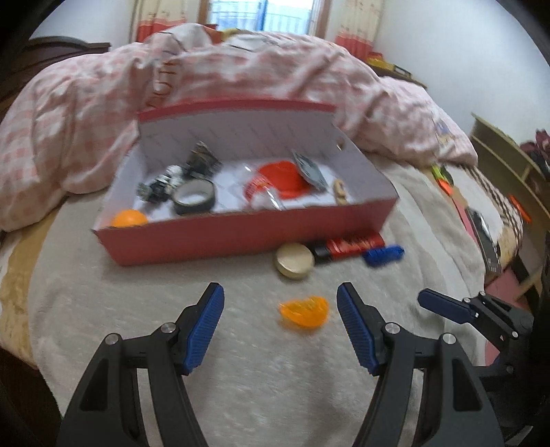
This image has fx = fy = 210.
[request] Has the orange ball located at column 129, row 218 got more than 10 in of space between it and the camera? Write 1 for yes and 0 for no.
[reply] 0
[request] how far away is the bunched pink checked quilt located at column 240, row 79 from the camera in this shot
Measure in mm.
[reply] From the lens, the bunched pink checked quilt located at column 240, row 79 is about 224 mm away.
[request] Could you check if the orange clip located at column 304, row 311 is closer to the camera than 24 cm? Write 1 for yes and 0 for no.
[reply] 1
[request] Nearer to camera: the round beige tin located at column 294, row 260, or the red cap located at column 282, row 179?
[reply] For the round beige tin located at column 294, row 260 versus the red cap located at column 282, row 179, closer to the camera is the round beige tin.
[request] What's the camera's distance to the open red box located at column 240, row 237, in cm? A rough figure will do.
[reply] The open red box located at column 240, row 237 is at a depth of 16 cm.
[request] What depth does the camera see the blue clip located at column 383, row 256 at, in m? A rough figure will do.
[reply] In camera coordinates, the blue clip located at column 383, row 256 has a depth of 0.19 m.
